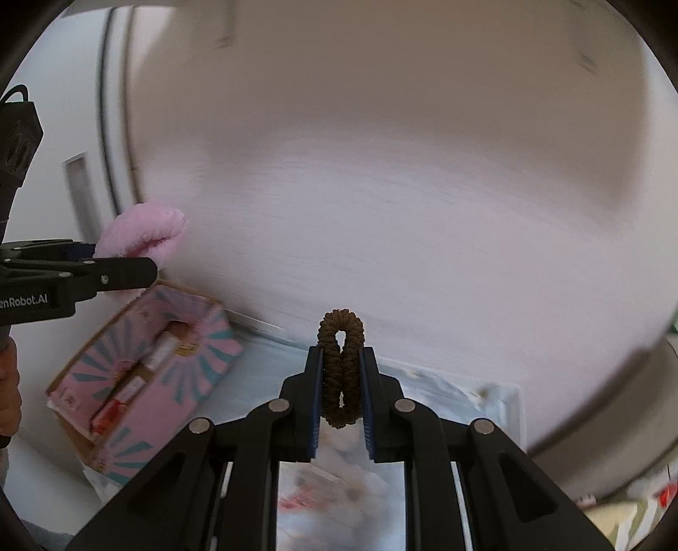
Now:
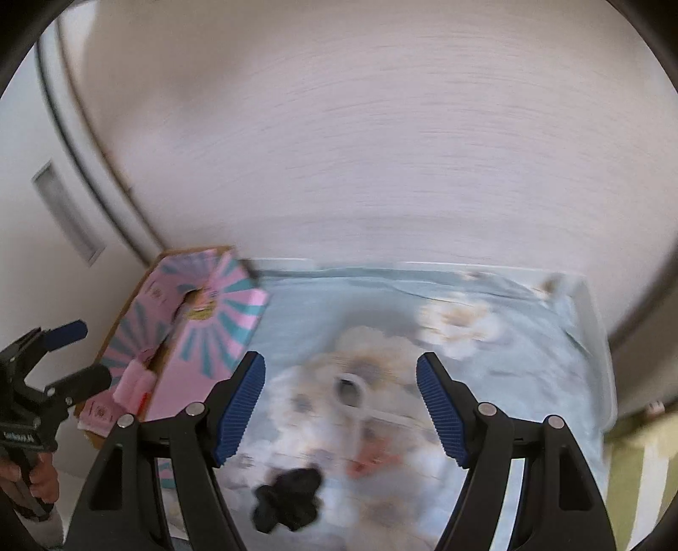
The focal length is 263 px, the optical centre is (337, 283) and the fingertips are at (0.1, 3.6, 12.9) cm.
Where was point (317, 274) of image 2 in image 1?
[286, 342]
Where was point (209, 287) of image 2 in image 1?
[197, 330]
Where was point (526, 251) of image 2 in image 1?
[466, 362]
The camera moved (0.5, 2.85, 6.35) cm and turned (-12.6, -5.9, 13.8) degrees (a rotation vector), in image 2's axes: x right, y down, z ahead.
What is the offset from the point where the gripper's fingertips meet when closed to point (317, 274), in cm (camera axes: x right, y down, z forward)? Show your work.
Same point in image 1: (286, 342)
Lens distortion: too large to triangulate
Depth by eye ≈ 37.3 cm
Right of the camera ≈ -3.0 cm
Down from the camera ≈ -1.3 cm
Offset = (right, down, depth) − fingertips = (-3.0, -1.3, 37.3) − (0.1, 3.6, 12.9) = (-3.1, -4.9, 24.4) cm
Would closing now pinch that exact spot? no
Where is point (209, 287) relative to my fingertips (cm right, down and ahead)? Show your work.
Same point in image 1: (197, 330)
Lens distortion: too large to triangulate
Depth by eye ≈ 28.3 cm
Right of the camera ≈ -15.1 cm
Down from the camera ≈ 0.4 cm
Offset = (right, down, depth) − fingertips = (-15.1, 0.4, 28.3) − (0.1, 3.6, 12.9) = (-15.2, -3.2, 15.4) cm
Would closing now pinch that exact spot? no
